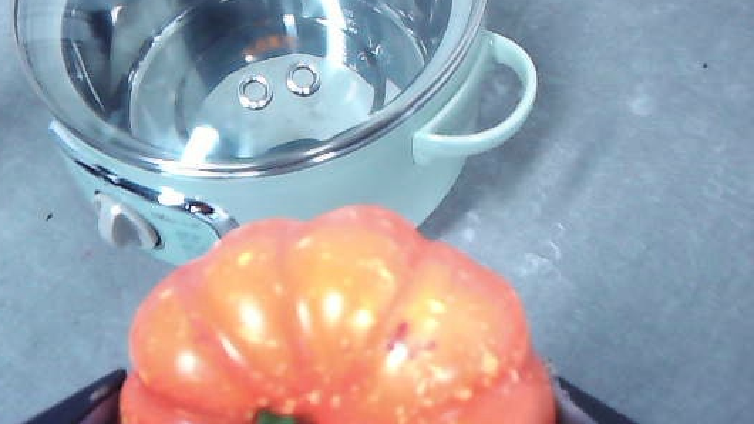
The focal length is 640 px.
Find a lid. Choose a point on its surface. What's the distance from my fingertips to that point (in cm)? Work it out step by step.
Where the fingertips would meet: at (332, 386), depth ~ 13.4 cm
Lid: at (272, 69), depth ~ 46.6 cm
Forward = object depth - fingertip depth = 46.6 - 13.4 = 33.2 cm
Right of the fingertips ~ -4.4 cm
Down from the fingertips ~ -16.7 cm
Total distance = sqrt(forward**2 + right**2 + down**2) = sqrt(33.2**2 + (-4.4)**2 + (-16.7)**2) = 37.4 cm
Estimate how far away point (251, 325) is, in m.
0.10
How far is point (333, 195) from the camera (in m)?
0.31
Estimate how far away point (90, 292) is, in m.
0.42
